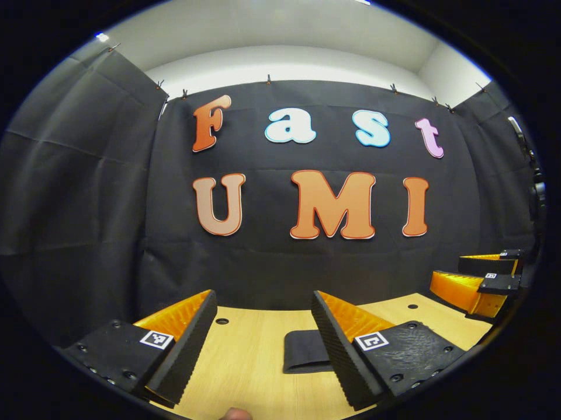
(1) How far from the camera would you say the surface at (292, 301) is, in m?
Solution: 0.576
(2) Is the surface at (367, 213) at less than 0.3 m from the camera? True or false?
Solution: False
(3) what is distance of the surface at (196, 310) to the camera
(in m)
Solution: 0.091
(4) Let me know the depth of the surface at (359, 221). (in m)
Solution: 0.551
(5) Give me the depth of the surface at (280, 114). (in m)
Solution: 0.569
